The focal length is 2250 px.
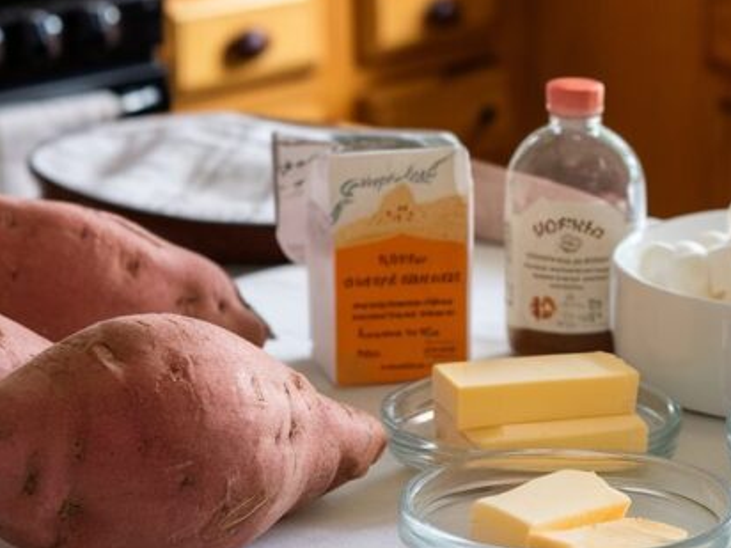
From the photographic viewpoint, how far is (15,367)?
3.83 feet

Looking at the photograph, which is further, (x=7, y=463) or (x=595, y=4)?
(x=595, y=4)

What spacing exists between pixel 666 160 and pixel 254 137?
1.49m

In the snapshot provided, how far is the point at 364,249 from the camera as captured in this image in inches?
53.1

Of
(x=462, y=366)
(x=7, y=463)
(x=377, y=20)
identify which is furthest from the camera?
(x=377, y=20)

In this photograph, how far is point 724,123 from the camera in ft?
9.98

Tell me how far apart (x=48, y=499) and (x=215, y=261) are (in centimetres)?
55

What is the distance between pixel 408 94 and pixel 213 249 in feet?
5.15

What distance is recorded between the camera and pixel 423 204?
4.39 ft

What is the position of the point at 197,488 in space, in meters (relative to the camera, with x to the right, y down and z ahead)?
(-0.08, 0.10, 1.07)

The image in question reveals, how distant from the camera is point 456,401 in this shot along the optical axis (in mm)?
1203

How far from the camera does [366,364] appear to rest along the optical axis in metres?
1.35

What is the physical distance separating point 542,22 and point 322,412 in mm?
2193

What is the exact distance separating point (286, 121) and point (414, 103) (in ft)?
4.33

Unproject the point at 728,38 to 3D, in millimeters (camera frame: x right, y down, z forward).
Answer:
(485, -315, 2987)

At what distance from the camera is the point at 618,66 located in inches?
125

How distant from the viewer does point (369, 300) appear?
4.41 feet

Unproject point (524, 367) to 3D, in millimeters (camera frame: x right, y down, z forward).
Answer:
(87, 51, 1230)

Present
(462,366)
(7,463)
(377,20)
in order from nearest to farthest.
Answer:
1. (7,463)
2. (462,366)
3. (377,20)

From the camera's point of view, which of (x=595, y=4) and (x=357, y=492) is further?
(x=595, y=4)

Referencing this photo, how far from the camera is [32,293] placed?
131 centimetres

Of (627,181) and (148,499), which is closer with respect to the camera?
(148,499)

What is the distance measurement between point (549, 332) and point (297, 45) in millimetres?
1634
